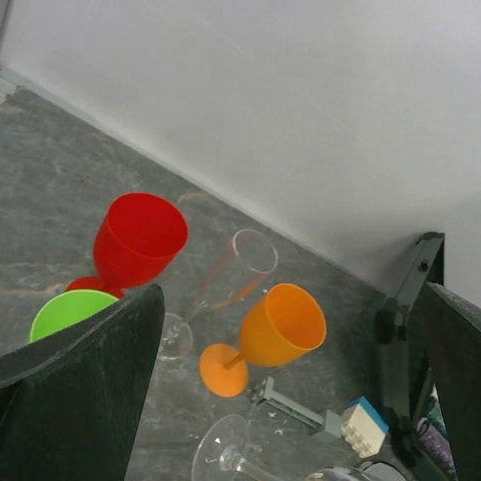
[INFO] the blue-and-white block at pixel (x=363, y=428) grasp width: 73 millimetres
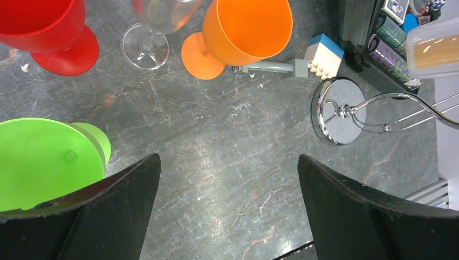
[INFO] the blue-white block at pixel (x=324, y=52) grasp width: 73 millimetres
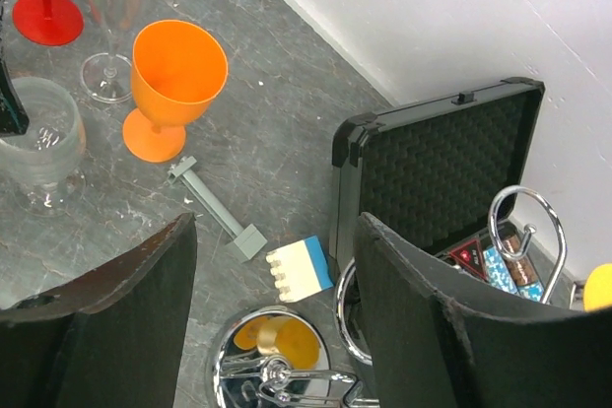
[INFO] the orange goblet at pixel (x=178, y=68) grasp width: 76 millimetres
